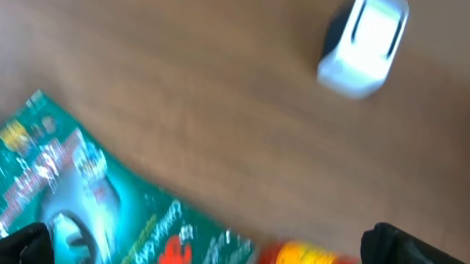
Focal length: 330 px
Suppose a light puff of air blows the green packet located at (145, 252) slightly toward the camera's left. Do the green packet located at (145, 252) and the white cube scanner located at (367, 24) end up further apart or closer together?
=> further apart
Reading the photo row by row from the bottom, which of the green packet located at (145, 252) or the white cube scanner located at (367, 24) would you reach first?
=> the green packet
After the wrist spins the camera half a turn around its viewing axis, where would the white cube scanner located at (367, 24) be relative to the green packet located at (145, 252): right or left?
=> left
